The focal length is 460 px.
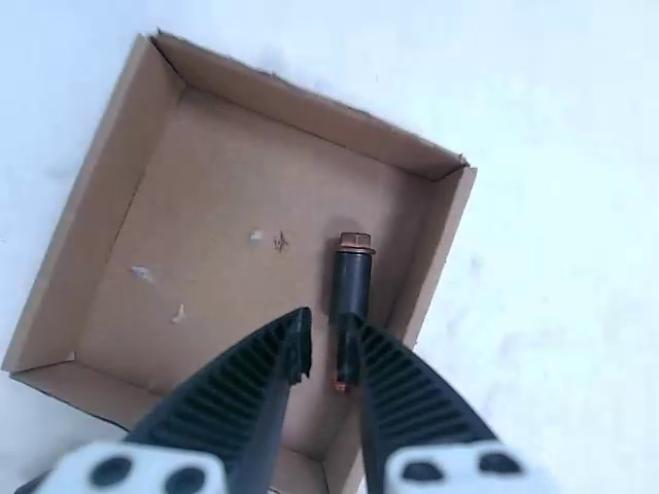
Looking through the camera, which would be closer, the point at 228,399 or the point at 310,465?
the point at 228,399

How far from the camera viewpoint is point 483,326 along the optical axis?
22.3 centimetres

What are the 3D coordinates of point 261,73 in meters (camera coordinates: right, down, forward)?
(-0.031, -0.068, 0.181)

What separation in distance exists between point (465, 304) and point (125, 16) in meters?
0.21

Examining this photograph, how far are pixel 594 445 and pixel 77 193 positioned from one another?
262 millimetres

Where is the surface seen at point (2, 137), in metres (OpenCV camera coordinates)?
(-0.163, -0.053, 0.224)

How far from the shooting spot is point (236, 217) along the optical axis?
21.8 centimetres

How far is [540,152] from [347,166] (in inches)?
3.66

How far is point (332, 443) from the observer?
219 millimetres

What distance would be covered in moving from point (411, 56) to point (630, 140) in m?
0.11

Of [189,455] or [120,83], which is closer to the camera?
[189,455]

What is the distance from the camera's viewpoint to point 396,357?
107 mm

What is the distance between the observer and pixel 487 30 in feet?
0.74

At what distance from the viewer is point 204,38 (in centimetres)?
22.5

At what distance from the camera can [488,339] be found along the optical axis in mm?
223

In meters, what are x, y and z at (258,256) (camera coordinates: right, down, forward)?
(-0.039, 0.004, 0.219)

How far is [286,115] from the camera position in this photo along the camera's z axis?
211 millimetres

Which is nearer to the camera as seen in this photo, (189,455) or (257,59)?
(189,455)

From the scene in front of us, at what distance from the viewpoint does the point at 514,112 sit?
0.22 m

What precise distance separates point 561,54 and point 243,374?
215 mm

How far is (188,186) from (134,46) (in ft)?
0.20
